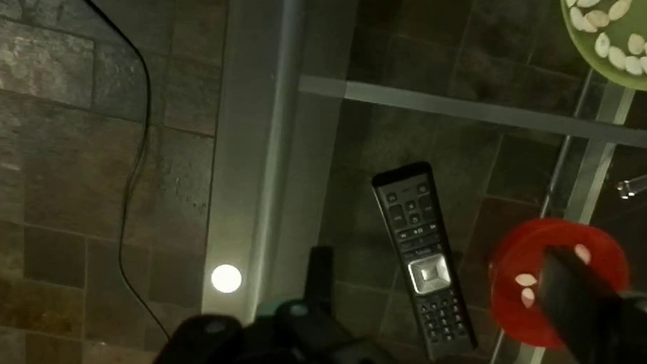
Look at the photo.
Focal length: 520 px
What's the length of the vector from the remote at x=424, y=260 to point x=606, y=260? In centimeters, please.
15.4 cm
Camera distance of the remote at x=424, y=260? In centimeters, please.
44.7 cm
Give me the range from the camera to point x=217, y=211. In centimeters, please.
47.2 cm
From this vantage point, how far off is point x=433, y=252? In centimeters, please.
44.5 cm
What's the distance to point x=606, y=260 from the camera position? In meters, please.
0.430 m
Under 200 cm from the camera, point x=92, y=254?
yep
